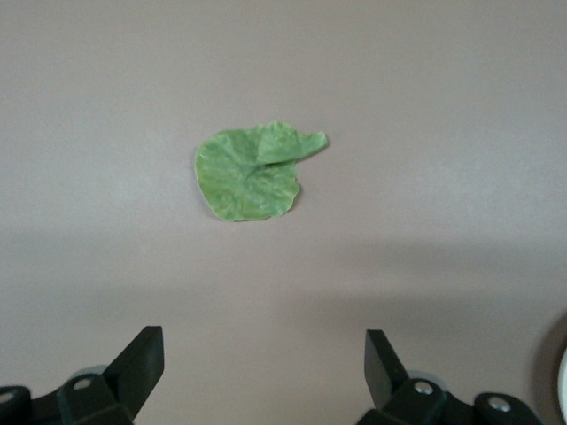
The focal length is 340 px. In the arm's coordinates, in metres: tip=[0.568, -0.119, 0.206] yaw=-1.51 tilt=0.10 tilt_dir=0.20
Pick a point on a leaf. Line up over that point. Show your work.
Leaf: pixel (252, 173)
Where the gripper would land: (280, 275)
Error right in the picture ≈ -0.027 m
Error up in the picture ≈ 0.113 m
Picture right, in the arm's axes = (cos(yaw), sin(yaw)) = (cos(-1.51), sin(-1.51)) = (0.061, -0.998)
Picture up, in the arm's axes = (-sin(yaw), cos(yaw)) = (0.998, 0.061)
Move = error right × picture right + error up × picture up = -0.027 × (0.061, -0.998) + 0.113 × (0.998, 0.061) = (0.111, 0.034) m
Target = tip + move = (0.568, -0.119) + (0.111, 0.034) = (0.679, -0.085) m
Length of the move = √(0.111² + 0.034²) = 0.116 m
Lined up to begin with (within 0.02 m)? 0.116 ≥ 0.02, so no
